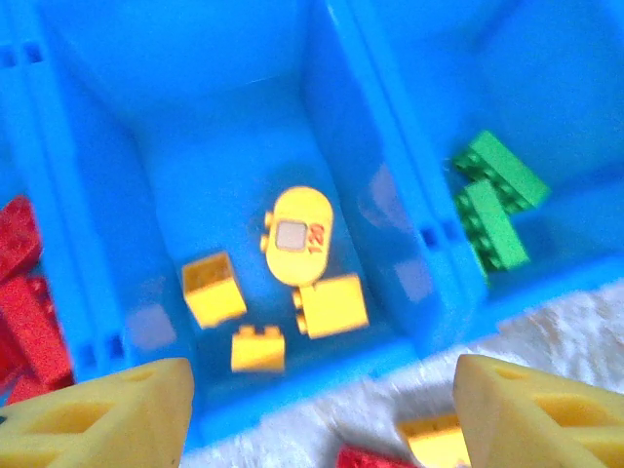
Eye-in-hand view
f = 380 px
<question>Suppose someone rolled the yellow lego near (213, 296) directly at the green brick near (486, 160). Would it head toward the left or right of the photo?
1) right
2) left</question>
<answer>1</answer>
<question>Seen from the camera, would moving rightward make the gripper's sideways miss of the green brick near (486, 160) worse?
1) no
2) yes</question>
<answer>1</answer>
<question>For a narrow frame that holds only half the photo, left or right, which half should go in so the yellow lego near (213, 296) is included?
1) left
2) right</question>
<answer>1</answer>
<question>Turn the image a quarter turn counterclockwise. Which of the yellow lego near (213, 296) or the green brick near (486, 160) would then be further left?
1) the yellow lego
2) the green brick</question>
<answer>2</answer>
